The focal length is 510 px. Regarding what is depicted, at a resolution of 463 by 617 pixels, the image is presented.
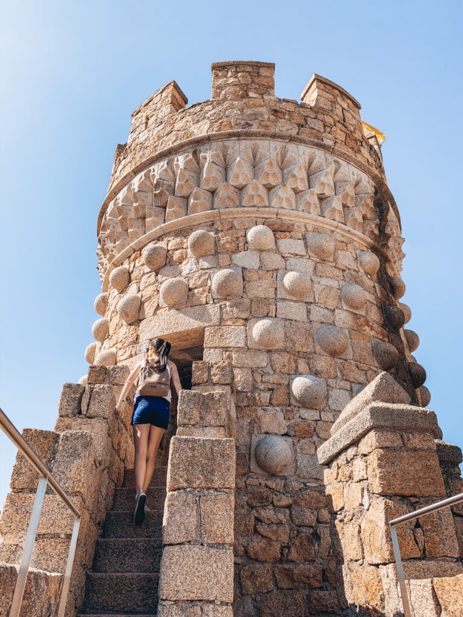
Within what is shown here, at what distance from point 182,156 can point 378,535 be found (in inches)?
213

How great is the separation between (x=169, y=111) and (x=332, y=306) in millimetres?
4019

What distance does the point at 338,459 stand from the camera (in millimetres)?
3598

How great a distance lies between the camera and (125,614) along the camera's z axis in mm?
3234

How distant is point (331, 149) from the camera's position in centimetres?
701

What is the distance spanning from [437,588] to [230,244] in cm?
457

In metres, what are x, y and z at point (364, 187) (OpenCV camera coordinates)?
(1.87, -1.70, 7.13)

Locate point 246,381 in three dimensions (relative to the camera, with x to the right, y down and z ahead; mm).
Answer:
(160, 757, 5289)

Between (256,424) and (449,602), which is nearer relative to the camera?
(449,602)

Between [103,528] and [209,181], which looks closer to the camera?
[103,528]

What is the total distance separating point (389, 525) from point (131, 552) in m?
1.99

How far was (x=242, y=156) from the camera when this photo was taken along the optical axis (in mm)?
6594

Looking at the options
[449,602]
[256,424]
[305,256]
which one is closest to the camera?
[449,602]

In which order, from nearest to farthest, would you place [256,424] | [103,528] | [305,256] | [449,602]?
[449,602]
[103,528]
[256,424]
[305,256]

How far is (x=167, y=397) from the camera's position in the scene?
14.0ft

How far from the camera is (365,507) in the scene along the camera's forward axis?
9.86ft

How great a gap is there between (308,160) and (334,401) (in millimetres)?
3309

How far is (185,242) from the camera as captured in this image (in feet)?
21.0

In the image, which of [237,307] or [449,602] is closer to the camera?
[449,602]

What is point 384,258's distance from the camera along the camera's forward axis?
7.27 meters

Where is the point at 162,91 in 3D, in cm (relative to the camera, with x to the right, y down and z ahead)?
(-109, -344, 803)

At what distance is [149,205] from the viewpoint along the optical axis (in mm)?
6949

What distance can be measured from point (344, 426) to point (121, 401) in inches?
76.1
